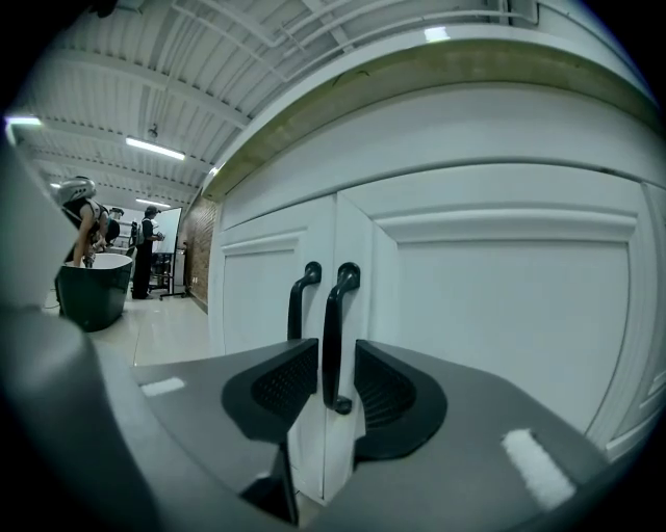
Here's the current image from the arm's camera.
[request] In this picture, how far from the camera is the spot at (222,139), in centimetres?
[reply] 208.7
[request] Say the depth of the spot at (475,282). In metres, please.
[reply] 0.085
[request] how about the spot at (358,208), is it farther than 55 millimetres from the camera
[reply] Yep.
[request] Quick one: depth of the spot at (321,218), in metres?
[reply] 0.134
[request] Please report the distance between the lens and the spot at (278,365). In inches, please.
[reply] 2.5
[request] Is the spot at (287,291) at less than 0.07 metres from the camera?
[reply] Nope.
